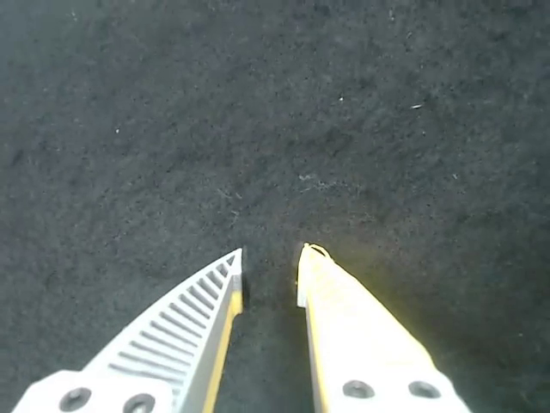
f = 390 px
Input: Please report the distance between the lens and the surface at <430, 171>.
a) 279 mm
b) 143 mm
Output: b
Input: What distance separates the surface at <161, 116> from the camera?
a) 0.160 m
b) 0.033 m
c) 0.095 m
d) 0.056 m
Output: a
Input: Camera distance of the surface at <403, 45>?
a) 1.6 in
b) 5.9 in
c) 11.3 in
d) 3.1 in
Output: b
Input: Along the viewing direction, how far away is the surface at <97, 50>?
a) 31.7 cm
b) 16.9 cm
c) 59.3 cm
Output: b
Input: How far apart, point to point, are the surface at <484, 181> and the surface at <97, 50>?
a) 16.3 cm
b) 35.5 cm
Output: a
